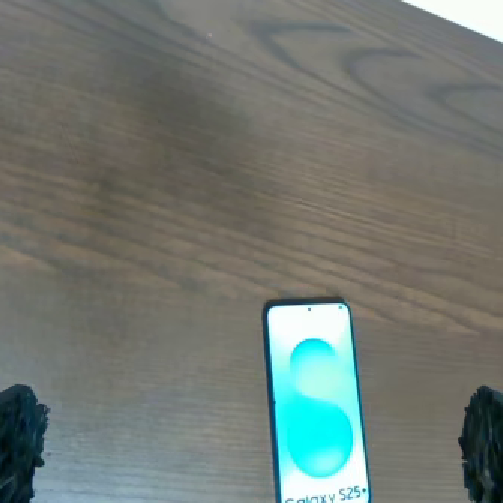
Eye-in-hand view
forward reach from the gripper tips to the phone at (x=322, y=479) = 17 cm.
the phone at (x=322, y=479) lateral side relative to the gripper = Right.
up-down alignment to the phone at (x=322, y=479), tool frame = Down by 24 cm.
